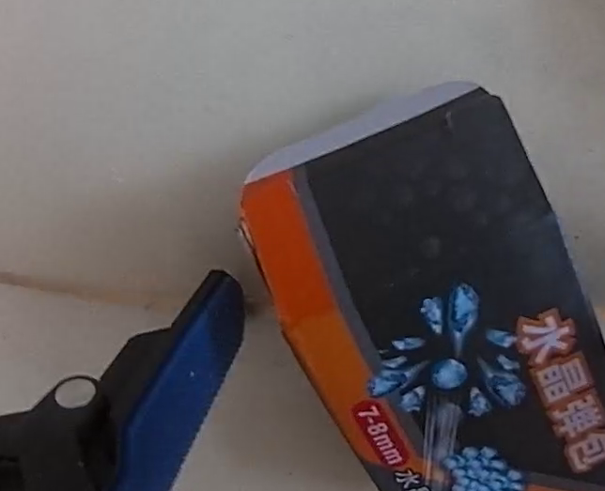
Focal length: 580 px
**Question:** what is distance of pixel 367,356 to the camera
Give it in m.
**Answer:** 0.094 m or so.

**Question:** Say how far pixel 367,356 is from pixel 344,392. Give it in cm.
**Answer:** Roughly 0.8 cm in a straight line.

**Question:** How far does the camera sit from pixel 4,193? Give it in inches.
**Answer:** 5.0 in or so.

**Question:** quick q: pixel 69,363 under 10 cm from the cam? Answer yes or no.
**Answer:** no

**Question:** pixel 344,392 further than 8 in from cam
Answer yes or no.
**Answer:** no

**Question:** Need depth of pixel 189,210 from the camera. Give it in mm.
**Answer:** The camera is 119 mm from pixel 189,210.

